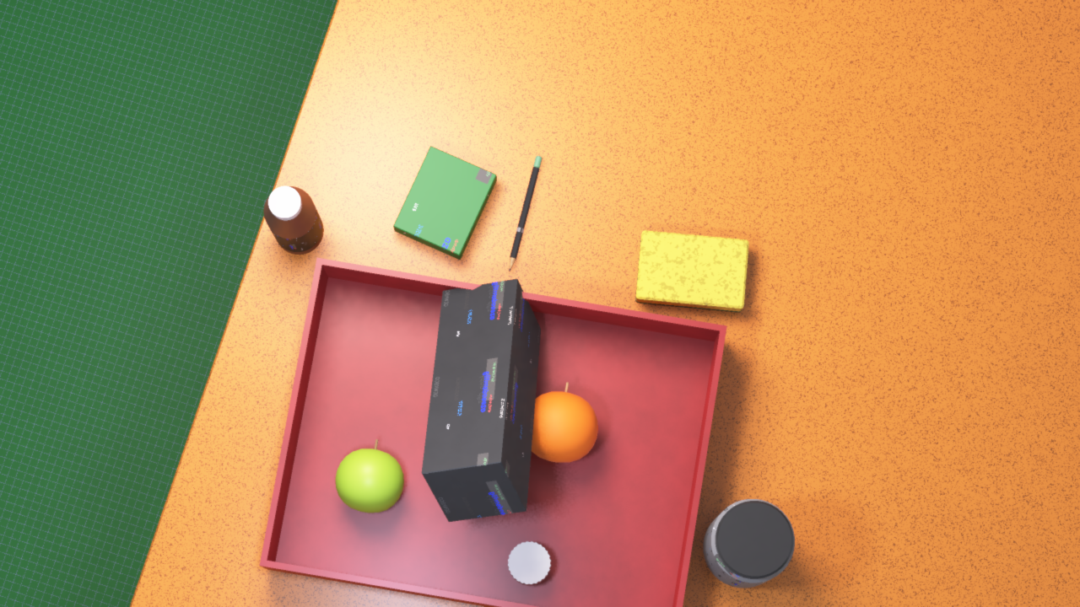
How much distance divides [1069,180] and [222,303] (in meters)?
1.231

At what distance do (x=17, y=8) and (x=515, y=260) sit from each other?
114.9 centimetres

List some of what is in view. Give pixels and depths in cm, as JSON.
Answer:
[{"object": "sponge", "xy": [692, 271], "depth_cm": 238.4}, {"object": "pencil", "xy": [525, 211], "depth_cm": 241.6}]

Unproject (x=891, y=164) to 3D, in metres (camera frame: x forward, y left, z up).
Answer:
(2.430, -0.352, 0.139)

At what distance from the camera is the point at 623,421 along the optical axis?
2.386 metres

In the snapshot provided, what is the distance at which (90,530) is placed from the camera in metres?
3.154

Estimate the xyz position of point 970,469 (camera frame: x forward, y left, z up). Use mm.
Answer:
(2381, -423, -163)

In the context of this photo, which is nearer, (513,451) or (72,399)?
(513,451)

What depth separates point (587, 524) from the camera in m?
2.369

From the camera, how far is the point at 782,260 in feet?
7.922

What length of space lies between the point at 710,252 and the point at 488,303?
234mm

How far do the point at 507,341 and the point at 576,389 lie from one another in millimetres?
143

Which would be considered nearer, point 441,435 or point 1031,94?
point 441,435

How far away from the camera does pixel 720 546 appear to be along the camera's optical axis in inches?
87.93

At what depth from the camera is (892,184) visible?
2.427 m

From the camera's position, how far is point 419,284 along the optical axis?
7.733ft

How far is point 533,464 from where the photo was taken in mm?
2379

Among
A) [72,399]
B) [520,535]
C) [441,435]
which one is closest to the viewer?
[441,435]
